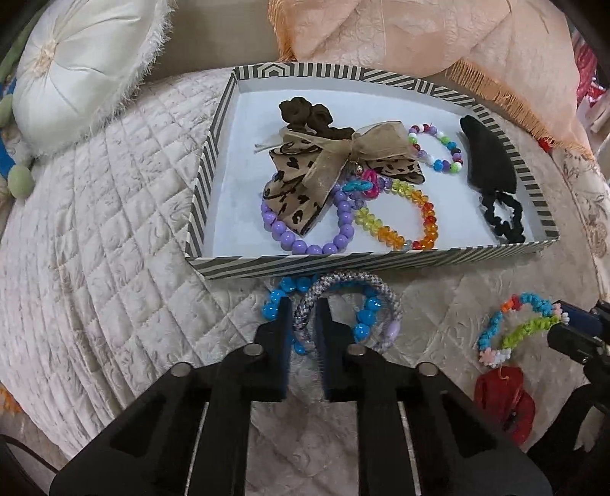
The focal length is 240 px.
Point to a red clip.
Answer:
[503, 400]

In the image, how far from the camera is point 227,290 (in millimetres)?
137

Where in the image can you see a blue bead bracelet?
(365, 308)

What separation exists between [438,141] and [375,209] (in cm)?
13.7

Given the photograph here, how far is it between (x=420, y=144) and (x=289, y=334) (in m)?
0.218

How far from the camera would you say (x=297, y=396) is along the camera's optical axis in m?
0.111

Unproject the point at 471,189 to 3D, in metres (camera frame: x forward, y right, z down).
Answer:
(0.181, 0.165, -0.060)

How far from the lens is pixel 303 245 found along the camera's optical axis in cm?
14.4

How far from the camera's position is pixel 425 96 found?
227mm

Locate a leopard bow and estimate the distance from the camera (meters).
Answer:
(323,168), 0.136 meters

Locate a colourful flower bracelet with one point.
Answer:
(511,324)

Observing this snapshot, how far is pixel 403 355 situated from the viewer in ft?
0.405

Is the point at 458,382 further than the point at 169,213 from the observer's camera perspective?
No

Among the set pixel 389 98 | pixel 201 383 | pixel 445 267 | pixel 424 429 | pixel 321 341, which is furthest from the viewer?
pixel 389 98

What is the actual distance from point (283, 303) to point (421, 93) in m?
0.301

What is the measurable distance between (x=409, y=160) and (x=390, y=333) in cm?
14.4

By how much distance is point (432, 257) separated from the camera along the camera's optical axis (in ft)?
0.410

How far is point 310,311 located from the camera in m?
0.124

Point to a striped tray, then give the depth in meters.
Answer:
(381, 261), 0.122 meters

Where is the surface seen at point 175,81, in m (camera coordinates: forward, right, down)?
(0.269, -0.206, -0.276)

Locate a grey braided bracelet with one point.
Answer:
(343, 277)

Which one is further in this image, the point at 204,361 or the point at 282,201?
the point at 282,201

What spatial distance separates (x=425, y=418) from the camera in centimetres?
4.8
